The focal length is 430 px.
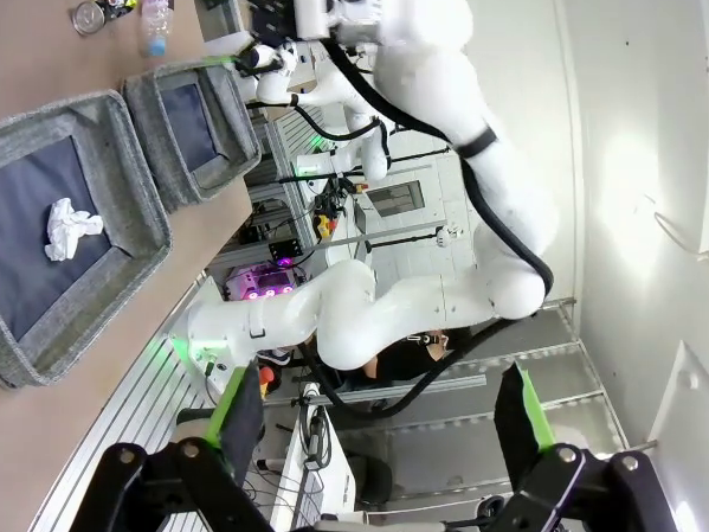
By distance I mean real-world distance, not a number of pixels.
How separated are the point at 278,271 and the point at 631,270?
2294 millimetres

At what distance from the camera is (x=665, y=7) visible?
1341 mm

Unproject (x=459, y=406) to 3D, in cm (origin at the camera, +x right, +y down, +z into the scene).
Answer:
(91.4, 122.3, 352.3)

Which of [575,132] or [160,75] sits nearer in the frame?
[160,75]

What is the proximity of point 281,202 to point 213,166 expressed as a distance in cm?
126.9

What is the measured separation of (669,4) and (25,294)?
2.353 meters

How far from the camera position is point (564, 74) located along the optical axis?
2.731 metres

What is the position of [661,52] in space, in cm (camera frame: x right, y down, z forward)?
(149.5, -105.0, 152.8)

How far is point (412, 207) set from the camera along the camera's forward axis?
10.046 feet

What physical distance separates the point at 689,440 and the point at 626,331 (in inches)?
40.90

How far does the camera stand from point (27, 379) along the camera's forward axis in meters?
0.279

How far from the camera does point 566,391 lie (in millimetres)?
3449

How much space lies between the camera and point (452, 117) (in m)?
0.480

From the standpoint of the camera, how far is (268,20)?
17.84 inches

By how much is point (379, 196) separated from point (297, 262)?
1.137 meters

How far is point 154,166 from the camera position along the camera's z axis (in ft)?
1.870

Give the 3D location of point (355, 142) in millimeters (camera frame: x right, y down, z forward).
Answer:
(5, -552, 1875)

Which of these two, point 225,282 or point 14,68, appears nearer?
point 14,68

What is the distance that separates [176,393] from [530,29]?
10.348 ft

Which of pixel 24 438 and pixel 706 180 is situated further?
pixel 706 180

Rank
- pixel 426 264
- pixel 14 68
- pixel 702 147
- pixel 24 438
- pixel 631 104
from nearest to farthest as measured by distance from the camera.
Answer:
pixel 24 438, pixel 14 68, pixel 702 147, pixel 631 104, pixel 426 264

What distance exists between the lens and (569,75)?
2729 millimetres

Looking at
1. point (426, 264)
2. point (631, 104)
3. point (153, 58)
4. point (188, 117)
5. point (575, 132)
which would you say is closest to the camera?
point (153, 58)
